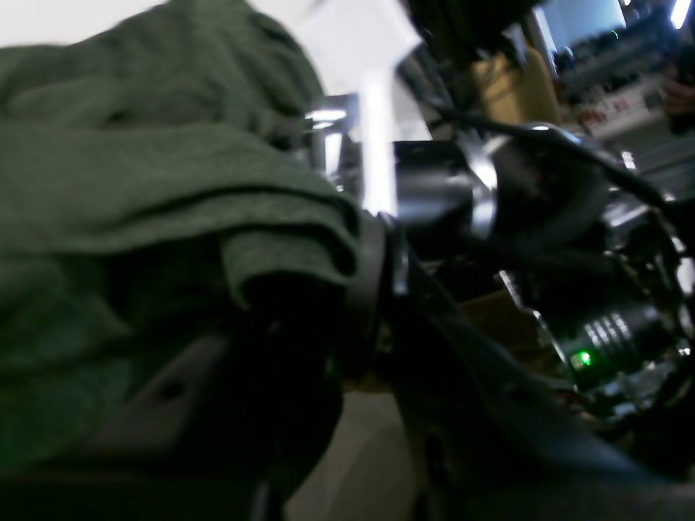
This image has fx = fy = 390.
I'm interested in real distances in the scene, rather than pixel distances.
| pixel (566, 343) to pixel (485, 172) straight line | 0.096 m |
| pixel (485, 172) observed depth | 0.163 m |
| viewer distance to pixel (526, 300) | 0.194 m |
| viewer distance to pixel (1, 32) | 0.176 m |
